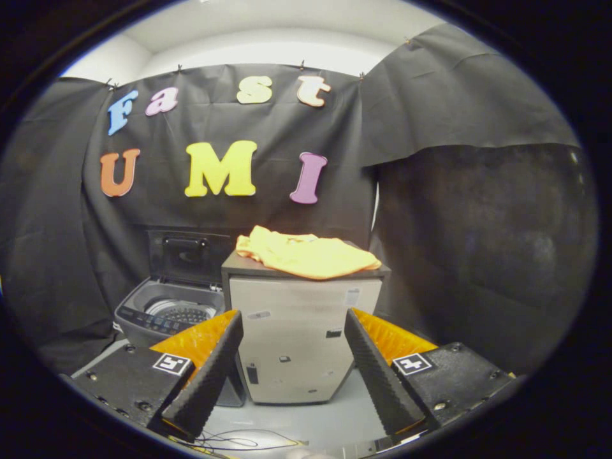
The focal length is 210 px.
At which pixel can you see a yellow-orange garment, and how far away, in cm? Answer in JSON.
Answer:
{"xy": [307, 252], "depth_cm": 49.1}

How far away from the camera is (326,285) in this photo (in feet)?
1.414

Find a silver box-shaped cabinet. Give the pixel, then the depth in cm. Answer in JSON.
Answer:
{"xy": [297, 338], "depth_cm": 46.4}

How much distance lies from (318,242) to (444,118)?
616 mm

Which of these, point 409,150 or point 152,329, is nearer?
point 152,329

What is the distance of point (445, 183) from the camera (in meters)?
0.551

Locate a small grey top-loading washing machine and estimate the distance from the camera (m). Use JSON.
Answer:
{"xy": [164, 312], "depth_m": 0.586}

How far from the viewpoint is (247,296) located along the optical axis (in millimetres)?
416

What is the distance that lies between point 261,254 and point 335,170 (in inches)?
29.51

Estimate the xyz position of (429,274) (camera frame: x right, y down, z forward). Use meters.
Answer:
(0.463, 0.189, 0.645)

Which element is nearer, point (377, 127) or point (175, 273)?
point (175, 273)

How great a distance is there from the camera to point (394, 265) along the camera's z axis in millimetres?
865

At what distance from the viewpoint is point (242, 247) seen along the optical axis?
1.597 ft

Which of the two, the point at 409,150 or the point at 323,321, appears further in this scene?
the point at 409,150

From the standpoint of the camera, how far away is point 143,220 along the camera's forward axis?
0.881 m

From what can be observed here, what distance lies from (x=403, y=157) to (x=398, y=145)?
71mm

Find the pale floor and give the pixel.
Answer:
(304,421)

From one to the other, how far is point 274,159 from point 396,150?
573 mm

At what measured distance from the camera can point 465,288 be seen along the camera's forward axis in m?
0.477

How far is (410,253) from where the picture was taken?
0.764 m

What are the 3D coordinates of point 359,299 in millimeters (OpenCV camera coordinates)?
(128, 189, 451)
